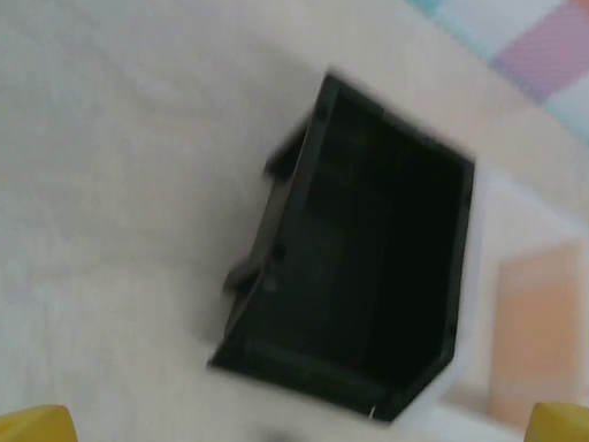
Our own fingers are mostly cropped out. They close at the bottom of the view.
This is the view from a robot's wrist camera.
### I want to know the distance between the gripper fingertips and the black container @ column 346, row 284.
9.3 in from the fingertips.

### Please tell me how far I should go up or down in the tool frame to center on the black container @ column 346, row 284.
It's 3.5 in down.

